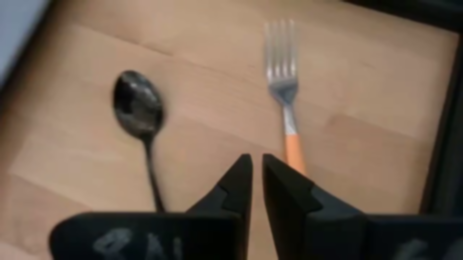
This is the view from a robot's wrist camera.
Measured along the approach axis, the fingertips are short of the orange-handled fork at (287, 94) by 10.0 cm.
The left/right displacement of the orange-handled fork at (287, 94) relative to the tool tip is 3.7 cm right.
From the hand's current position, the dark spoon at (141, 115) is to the left.
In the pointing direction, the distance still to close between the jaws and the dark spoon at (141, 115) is 8.1 cm.
